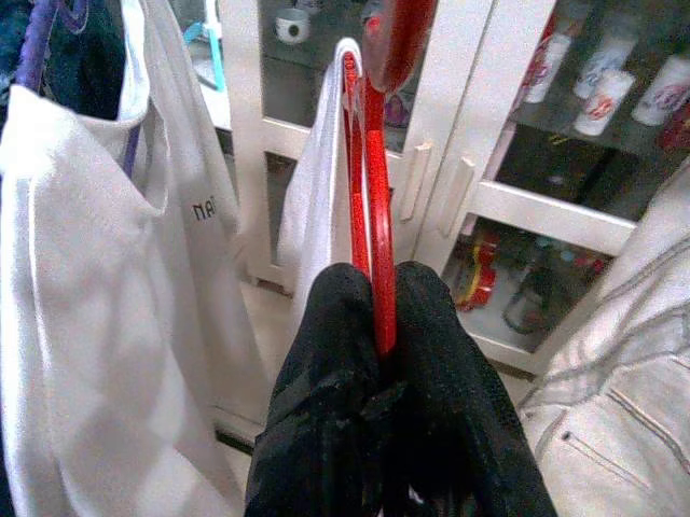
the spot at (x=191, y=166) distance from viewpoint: 36.9 cm.
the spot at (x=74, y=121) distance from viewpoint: 17.0 cm.
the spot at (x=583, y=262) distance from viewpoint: 79.2 cm.
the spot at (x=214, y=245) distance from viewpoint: 44.1 cm.
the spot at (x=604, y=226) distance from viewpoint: 69.4 cm.
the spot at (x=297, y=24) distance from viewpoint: 69.8 cm.
